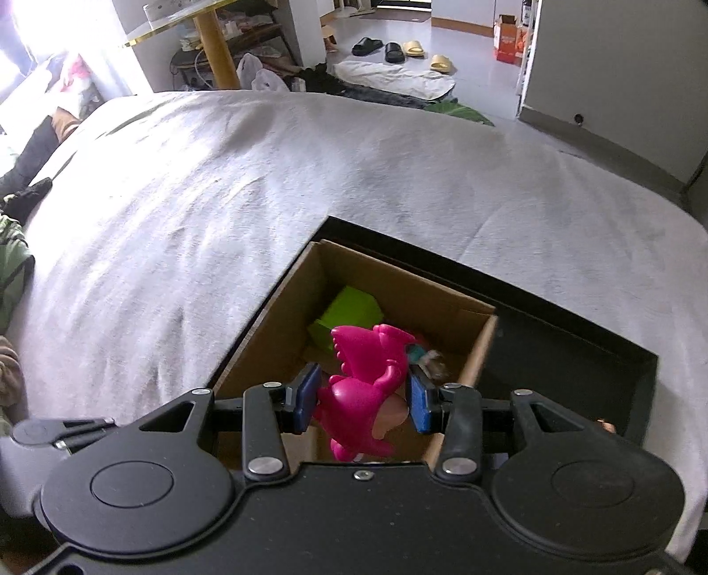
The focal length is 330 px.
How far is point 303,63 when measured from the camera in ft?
4.551

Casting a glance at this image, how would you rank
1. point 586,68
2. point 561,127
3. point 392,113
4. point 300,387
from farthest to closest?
point 561,127 → point 586,68 → point 392,113 → point 300,387

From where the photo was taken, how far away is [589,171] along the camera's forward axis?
1.346 ft

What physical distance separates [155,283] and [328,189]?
0.272 metres

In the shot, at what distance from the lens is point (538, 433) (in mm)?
65

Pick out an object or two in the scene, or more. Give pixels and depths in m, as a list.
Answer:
- magenta toy dinosaur (365, 375): 0.128 m
- green block (349, 314): 0.274 m
- box (275, 332): 0.250 m

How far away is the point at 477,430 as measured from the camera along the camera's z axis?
0.229ft

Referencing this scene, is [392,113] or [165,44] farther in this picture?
[165,44]

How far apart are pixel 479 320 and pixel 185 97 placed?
89.2 cm

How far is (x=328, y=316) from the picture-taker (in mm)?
270

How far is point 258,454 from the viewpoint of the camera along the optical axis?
0.200ft

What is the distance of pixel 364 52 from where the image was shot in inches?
61.75

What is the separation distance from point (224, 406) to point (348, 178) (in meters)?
0.402

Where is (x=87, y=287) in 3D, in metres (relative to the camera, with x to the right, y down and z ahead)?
(-0.453, -0.011, 0.402)

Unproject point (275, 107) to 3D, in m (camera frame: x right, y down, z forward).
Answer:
(-0.176, -0.373, 0.567)

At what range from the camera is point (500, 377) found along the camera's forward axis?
0.290 m

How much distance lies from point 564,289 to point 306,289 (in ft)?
0.942
